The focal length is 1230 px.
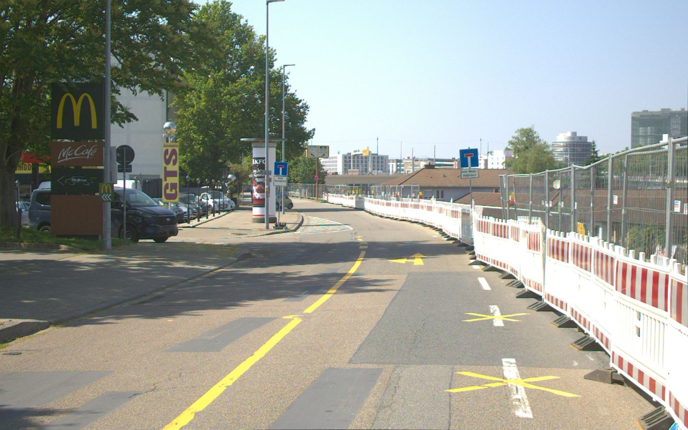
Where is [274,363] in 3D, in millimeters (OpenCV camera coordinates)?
(-613, 1388, 11242)

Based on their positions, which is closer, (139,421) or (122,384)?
(139,421)

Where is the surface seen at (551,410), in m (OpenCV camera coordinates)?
(1.52, 1.44, 8.90)

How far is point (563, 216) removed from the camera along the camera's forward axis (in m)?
20.0

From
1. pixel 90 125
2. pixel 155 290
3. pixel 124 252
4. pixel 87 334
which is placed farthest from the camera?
pixel 90 125

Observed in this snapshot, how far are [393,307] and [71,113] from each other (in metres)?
19.0

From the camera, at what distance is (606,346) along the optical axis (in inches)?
475

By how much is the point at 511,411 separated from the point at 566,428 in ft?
2.30

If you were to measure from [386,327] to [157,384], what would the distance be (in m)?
4.60

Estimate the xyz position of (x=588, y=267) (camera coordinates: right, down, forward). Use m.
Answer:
(2.69, 0.61, 13.38)

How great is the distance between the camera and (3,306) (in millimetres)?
16794

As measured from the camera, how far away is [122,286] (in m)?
21.0

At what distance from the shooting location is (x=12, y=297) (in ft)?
59.5

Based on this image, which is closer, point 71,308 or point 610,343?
point 610,343

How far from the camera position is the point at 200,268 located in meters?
27.0

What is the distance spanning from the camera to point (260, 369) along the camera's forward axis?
1084 centimetres

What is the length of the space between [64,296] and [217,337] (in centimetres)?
600

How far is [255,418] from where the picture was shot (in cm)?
845

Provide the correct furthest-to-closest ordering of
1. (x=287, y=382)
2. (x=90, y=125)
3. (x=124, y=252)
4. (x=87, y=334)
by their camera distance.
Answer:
(x=90, y=125), (x=124, y=252), (x=87, y=334), (x=287, y=382)

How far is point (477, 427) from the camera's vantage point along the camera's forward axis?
8.19m

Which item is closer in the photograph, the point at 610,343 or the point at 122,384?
the point at 122,384

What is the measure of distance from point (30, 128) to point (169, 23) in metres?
4.86

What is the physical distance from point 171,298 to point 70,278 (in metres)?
3.62
